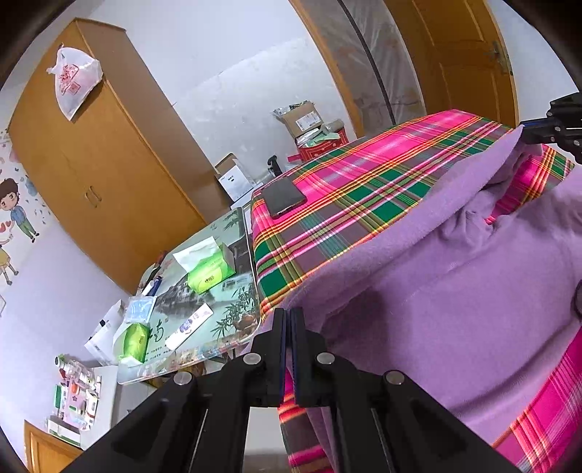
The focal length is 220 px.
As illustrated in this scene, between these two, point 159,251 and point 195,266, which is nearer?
point 195,266

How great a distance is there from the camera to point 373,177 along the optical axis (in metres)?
0.382

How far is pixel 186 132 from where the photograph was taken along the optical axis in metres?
1.102

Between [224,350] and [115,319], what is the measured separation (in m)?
0.762

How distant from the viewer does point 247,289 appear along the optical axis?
51.6 cm

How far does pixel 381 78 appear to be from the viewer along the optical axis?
1216 mm

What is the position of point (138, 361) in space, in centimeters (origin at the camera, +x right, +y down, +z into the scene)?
(-43.2, 30.8, 48.0)

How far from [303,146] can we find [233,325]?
102.2 cm

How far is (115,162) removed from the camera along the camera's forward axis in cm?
67.9

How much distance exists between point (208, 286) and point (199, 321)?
0.106 metres

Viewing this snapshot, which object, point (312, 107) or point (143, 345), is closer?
point (143, 345)

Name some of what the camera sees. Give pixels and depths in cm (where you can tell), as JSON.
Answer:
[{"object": "white plastic bag", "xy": [74, 80]}, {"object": "side table", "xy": [225, 298], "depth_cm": 52.6}]

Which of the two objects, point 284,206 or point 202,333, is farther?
point 202,333

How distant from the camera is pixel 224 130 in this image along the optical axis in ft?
3.906

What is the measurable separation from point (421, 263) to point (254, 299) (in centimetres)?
37.4

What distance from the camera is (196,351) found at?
44.5cm

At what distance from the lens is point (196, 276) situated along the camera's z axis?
0.556 meters

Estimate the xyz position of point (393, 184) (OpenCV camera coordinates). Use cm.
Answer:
(18.3, -12.2, 34.2)
